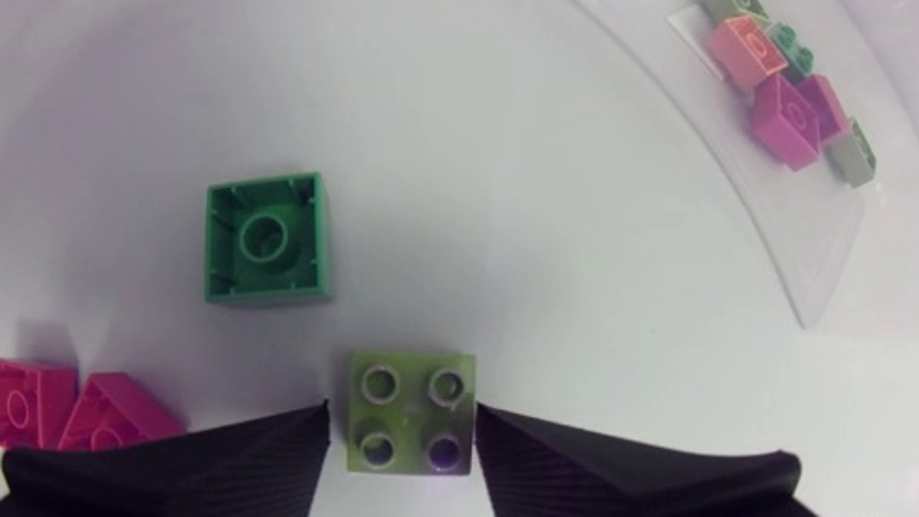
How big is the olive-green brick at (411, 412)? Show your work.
Real size ~ 3.1 cm
Endpoints: (347, 410), (475, 414)
Apparent size = sqrt((475 - 347)**2 + (414 - 410)**2) = 128 px
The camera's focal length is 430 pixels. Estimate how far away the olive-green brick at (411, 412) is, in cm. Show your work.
Depth = focal length * real size / apparent size = 430 * 3.1 / 128 = 10.4 cm
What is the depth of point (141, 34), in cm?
13.4
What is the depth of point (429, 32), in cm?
13.6
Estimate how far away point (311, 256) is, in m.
0.113
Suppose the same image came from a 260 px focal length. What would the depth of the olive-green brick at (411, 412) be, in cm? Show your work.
Depth = focal length * real size / apparent size = 260 * 3.1 / 128 = 6.3 cm
